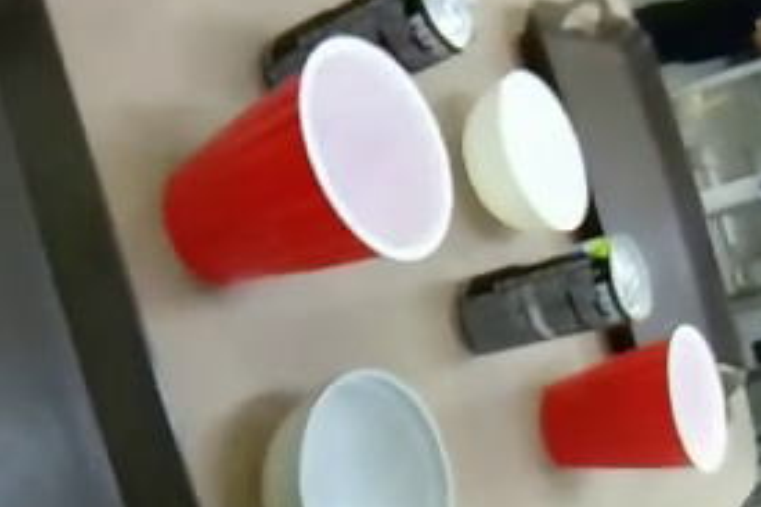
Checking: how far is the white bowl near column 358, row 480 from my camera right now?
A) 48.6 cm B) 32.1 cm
A
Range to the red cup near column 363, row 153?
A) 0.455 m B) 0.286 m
A
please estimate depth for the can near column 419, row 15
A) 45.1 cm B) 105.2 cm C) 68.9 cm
A
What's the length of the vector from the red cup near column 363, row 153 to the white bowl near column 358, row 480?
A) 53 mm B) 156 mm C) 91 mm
B
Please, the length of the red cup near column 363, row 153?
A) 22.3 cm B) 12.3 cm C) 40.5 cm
B
